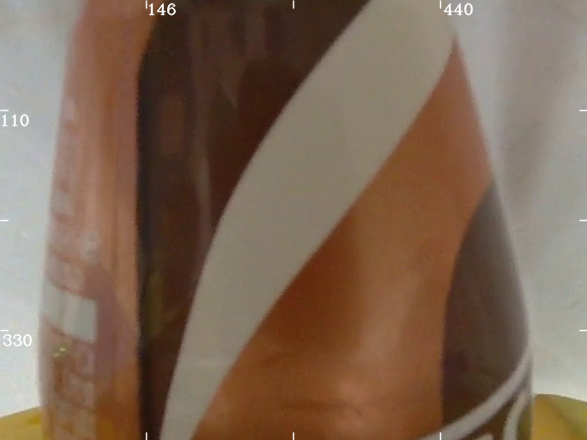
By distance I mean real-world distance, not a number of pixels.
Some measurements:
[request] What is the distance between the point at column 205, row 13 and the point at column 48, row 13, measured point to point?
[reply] Just about 3.5 centimetres.
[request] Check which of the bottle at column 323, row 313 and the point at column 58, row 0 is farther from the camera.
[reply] The point at column 58, row 0, by depth.
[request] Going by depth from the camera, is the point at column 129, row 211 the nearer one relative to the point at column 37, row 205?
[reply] Yes
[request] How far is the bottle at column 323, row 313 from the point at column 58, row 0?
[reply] Straight line: 6.5 centimetres.
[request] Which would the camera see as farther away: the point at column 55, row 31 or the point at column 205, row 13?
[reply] The point at column 55, row 31, by depth.
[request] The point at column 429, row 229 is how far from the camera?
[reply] I'd estimate 6.3 centimetres.
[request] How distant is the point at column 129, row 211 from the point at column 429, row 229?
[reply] About 3.6 centimetres, straight-line.
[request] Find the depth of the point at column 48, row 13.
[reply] The camera is 8.3 centimetres from the point at column 48, row 13.
